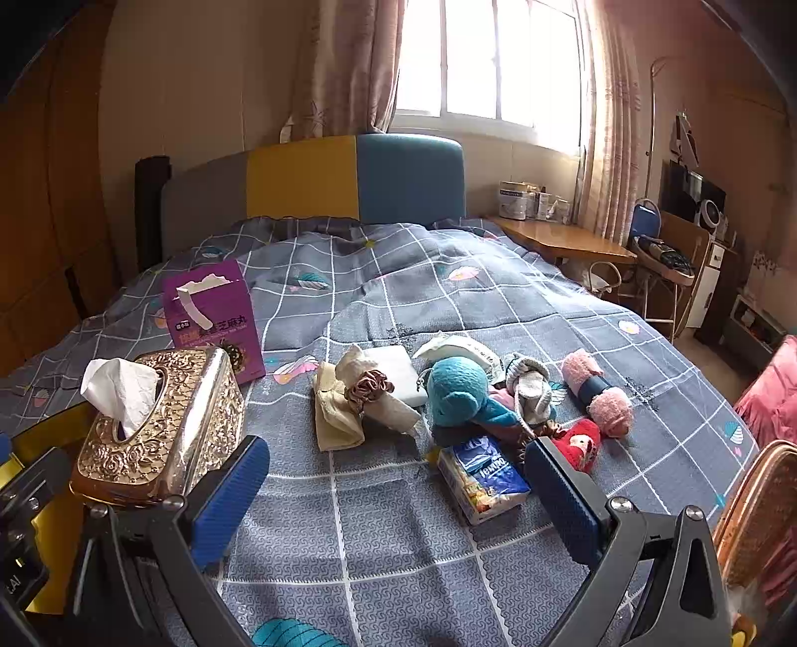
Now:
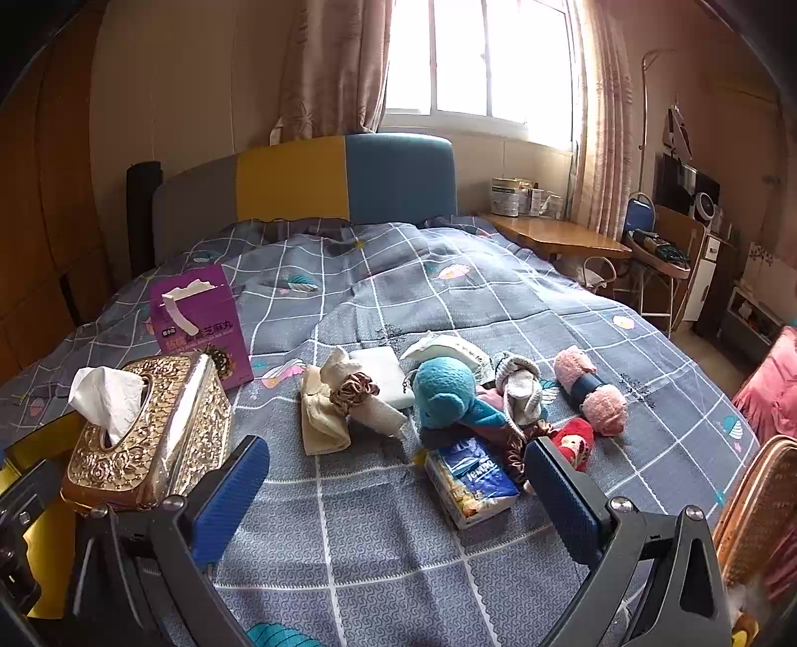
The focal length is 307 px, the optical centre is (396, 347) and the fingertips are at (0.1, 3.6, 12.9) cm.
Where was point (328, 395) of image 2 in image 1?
[342, 392]
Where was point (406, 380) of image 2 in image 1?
[420, 379]
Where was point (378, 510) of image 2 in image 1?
[392, 506]
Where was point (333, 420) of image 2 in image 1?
[348, 417]
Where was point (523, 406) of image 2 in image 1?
[534, 406]
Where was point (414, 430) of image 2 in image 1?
[426, 428]
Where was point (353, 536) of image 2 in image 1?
[368, 531]
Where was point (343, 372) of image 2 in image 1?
[359, 369]
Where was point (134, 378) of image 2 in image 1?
[149, 371]
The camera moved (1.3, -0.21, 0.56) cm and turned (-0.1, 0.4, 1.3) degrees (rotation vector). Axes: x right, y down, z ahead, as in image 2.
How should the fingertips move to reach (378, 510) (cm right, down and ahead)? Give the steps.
Same point in image 1: (392, 506)
Lens distortion: too large to triangulate
Depth: about 23.2 cm
Right of the camera: about -1.5 cm
Down from the camera: about 13.8 cm
From the fingertips = (right, down, depth) - fingertips = (-1.5, 13.8, 23.2) - (0.1, 3.6, 12.9) = (-1.6, 10.2, 10.3) cm
Is that point where the fingertips would close? no
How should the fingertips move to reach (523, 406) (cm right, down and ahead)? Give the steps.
Same point in image 1: (534, 406)
Lens distortion: too large to triangulate
Depth: about 27.7 cm
Right of the camera: about 12.4 cm
Down from the camera: about 5.7 cm
From the fingertips = (right, down, depth) - fingertips = (12.4, 5.7, 27.7) - (0.1, 3.6, 12.9) = (12.3, 2.1, 14.8) cm
Is that point where the fingertips would close? no
